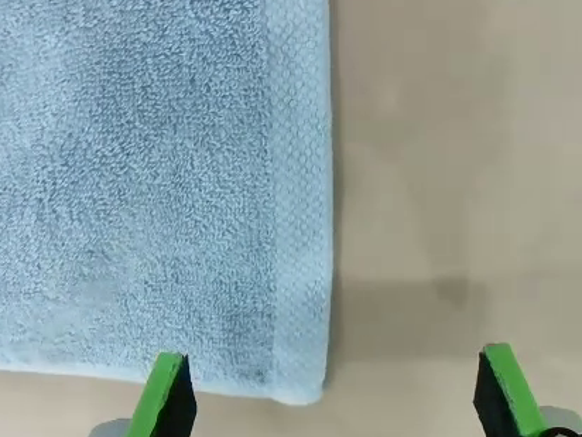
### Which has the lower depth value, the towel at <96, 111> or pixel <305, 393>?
the towel at <96, 111>

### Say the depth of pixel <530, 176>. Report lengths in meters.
0.141 m

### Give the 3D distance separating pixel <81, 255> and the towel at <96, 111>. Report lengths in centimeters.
4.9 cm

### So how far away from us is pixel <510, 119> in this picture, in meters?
0.136 m

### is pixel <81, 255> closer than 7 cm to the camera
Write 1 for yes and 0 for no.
0

